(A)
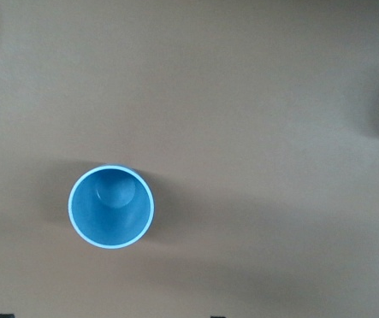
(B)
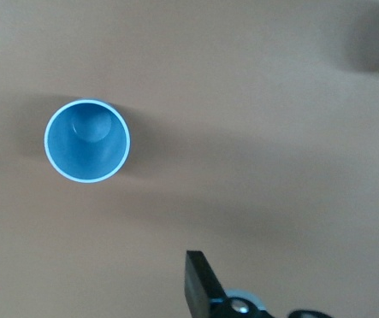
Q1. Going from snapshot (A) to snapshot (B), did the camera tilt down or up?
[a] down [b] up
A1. [a] down

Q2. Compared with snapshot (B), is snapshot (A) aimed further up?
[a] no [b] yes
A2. [b] yes

